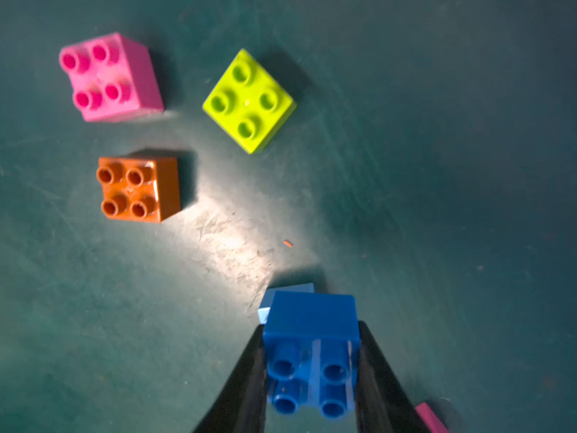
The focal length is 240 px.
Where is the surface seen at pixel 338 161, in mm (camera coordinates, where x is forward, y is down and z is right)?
(132, -29, 28)

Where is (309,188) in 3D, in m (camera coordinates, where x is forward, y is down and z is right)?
(0.138, -0.015, 0.013)

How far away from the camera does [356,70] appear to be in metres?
0.120

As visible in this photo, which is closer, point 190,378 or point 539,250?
point 539,250

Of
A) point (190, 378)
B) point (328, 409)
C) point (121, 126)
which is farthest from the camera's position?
point (190, 378)

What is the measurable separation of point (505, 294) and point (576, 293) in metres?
0.039

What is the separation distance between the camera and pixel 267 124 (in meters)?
0.115

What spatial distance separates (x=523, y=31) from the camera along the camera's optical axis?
0.106 m

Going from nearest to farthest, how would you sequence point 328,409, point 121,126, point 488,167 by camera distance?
point 328,409 → point 488,167 → point 121,126

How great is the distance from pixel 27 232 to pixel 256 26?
0.191 m

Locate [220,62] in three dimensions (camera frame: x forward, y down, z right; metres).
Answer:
(0.129, -0.076, -0.035)

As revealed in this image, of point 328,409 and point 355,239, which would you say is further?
point 355,239

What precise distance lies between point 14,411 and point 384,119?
350 millimetres

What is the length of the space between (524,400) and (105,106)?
0.297 meters

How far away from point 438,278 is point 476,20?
12.6 cm

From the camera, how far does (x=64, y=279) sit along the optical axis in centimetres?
17.8

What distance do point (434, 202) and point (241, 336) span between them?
14.6cm

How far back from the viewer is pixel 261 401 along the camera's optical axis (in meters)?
0.079

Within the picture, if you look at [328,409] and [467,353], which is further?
[467,353]

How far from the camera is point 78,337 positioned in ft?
0.620

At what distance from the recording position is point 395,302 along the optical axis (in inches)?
5.83

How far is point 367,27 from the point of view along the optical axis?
0.115 meters

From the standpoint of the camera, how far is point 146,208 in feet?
0.424
